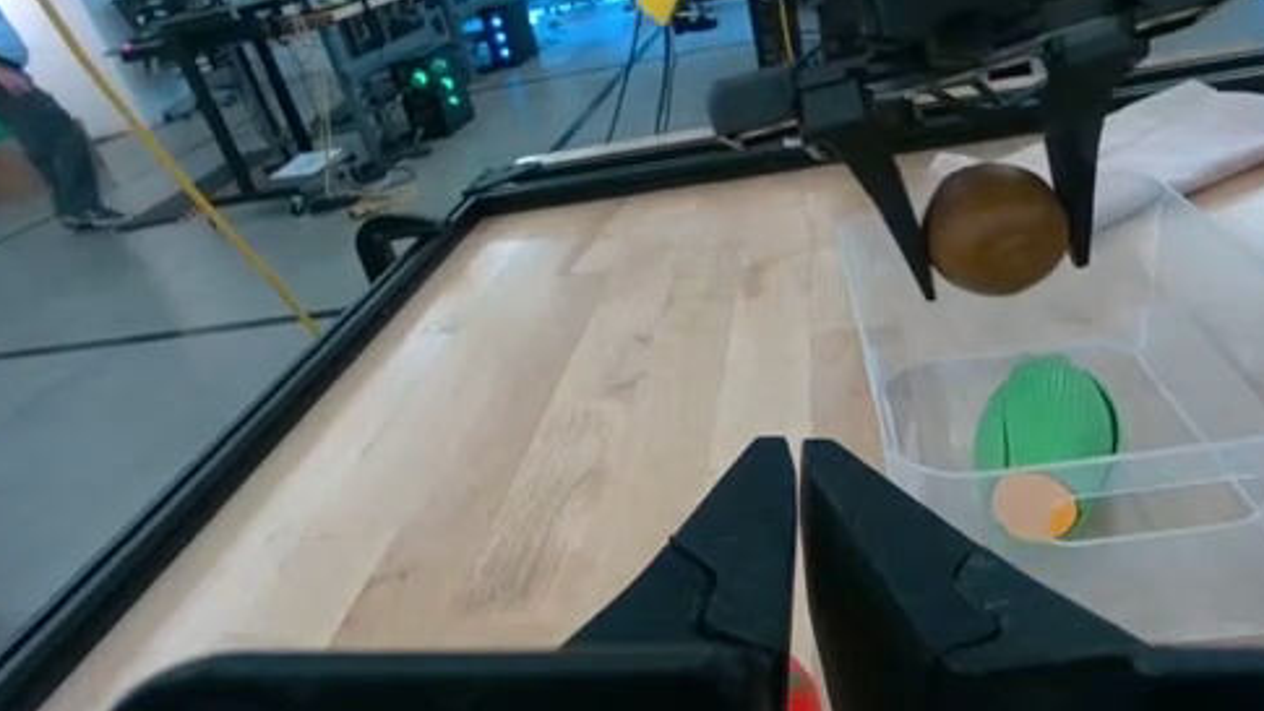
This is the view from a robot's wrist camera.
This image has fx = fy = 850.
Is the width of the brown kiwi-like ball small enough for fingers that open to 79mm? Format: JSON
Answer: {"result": true}
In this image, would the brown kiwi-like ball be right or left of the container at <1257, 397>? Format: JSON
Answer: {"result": "left"}
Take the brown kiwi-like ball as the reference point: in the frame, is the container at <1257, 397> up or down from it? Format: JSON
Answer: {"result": "down"}
